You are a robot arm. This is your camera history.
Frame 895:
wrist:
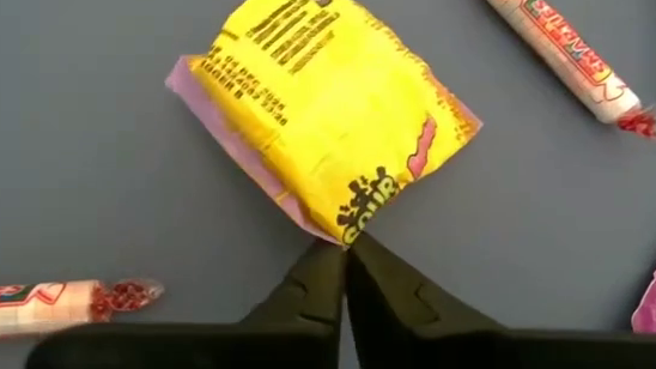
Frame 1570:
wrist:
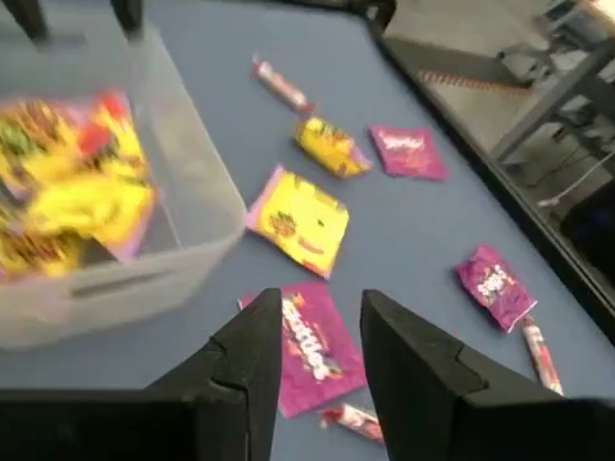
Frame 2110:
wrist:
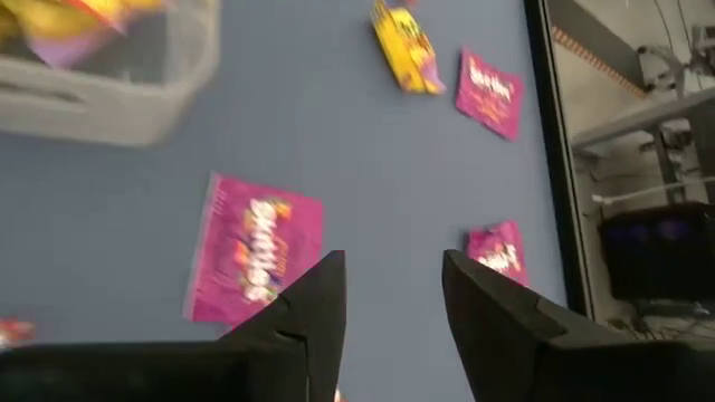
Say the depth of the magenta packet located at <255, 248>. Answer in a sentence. The depth of the magenta packet located at <255, 248> is 0.212 m.
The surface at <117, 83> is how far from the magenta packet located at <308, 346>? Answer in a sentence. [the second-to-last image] Taking depth into account, the magenta packet located at <308, 346> and the surface at <117, 83> are 0.241 m apart.
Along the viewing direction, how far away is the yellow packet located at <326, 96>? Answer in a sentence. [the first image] The image puts the yellow packet located at <326, 96> at a depth of 0.096 m.
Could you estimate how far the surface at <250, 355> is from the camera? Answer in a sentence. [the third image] The surface at <250, 355> lies at roughly 0.039 m from the camera.
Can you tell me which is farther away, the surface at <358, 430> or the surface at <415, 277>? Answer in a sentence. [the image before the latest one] Comparing how far the surface at <358, 430> and the surface at <415, 277> are from the camera, the farther is the surface at <415, 277>.
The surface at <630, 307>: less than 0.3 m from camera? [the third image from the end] Yes
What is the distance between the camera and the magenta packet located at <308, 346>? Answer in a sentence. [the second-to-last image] Seen from the camera, the magenta packet located at <308, 346> lies at a depth of 0.278 m.
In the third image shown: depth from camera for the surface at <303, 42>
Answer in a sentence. The surface at <303, 42> lies at roughly 0.260 m from the camera.
